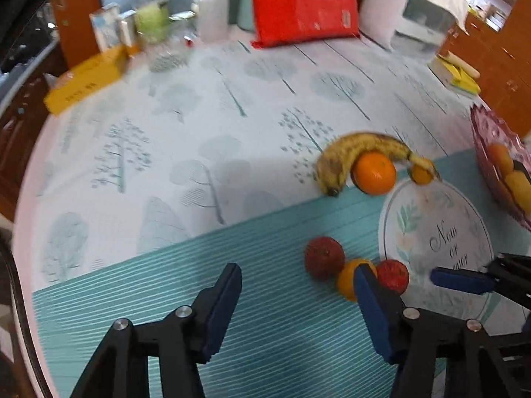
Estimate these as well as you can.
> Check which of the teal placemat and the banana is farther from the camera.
That would be the banana.
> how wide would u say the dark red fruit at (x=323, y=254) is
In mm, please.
32mm, roughly.
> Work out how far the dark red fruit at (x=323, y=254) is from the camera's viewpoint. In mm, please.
Maybe 167mm.
